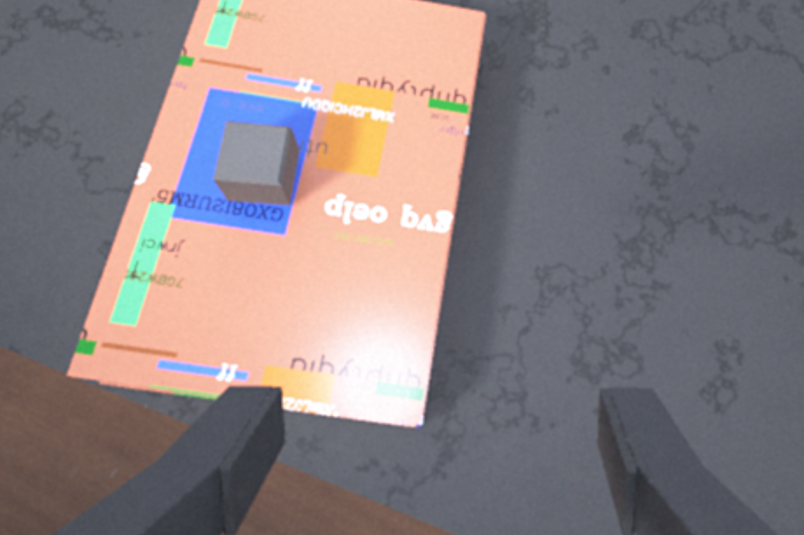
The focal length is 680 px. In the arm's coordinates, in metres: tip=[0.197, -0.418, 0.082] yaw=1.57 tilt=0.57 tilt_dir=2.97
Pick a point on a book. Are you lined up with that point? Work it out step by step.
Book: at (345, 228)
Going straight down, the gripper lands at: (424, 434)
Gap right in the picture: about -0.036 m
Gap up in the picture: about 0.076 m
Picture right, in the arm's axes = (cos(yaw), sin(yaw)) = (cos(1.57), sin(1.57)) = (0.001, 1.000)
Picture up, in the arm's axes = (-sin(yaw), cos(yaw)) = (-1.000, 0.001)
Move = gap right * picture right + gap up * picture up = -0.036 * (0.001, 1.000) + 0.076 * (-1.000, 0.001) = (-0.076, -0.036) m
Goal = tip + move = (0.197, -0.418) + (-0.076, -0.036) = (0.121, -0.454) m
Length of the move = sqrt((-0.076)^2 + (-0.036)^2) = 0.084 m
Lined up (within 0.02 m)? 0.084 >= 0.02, so no
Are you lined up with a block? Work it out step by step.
Block: at (257, 163)
Going straight down, the gripper lands at: (424, 434)
Gap right in the picture: about -0.066 m
Gap up in the picture: about 0.091 m
Picture right, in the arm's axes = (cos(yaw), sin(yaw)) = (cos(1.57), sin(1.57)) = (0.001, 1.000)
Picture up, in the arm's axes = (-sin(yaw), cos(yaw)) = (-1.000, 0.001)
Move = gap right * picture right + gap up * picture up = -0.066 * (0.001, 1.000) + 0.091 * (-1.000, 0.001) = (-0.091, -0.066) m
Goal = tip + move = (0.197, -0.418) + (-0.091, -0.066) = (0.106, -0.484) m
Length of the move = sqrt((-0.091)^2 + (-0.066)^2) = 0.112 m
Lined up (within 0.02 m)? 0.112 >= 0.02, so no
